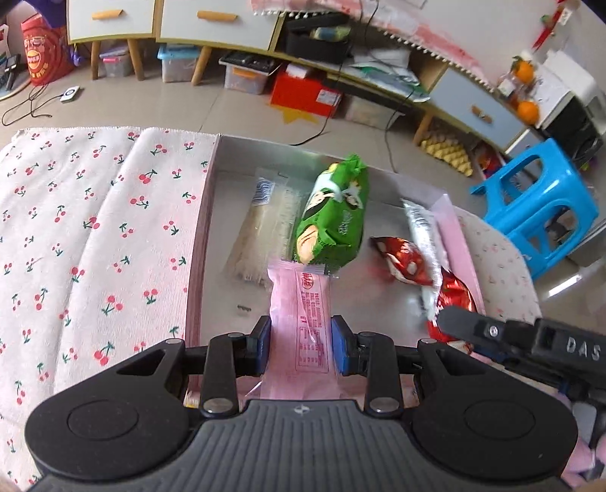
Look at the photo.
[request] depth from camera for the pale wafer pack at (261, 231)
(in meters) Just the number.
[reply] 0.208
[request] Tell me the distance from the viewpoint to the spot at pixel (106, 211). (in meters) Just the number.
[reply] 0.196
[request] what is distance between the white wrapped bar at (422, 235) and the cherry-print cloth at (95, 227)
(in meters) Just the number.
[reply] 0.300
[request] What's the depth of the open silver-lined box at (242, 148) in this frame (meters)? Just the number.
[reply] 0.222
[request] Give me the direct distance from the pale wafer pack at (261, 231) to the small red packet at (402, 261). (in meters) Just the number.
[reply] 0.115
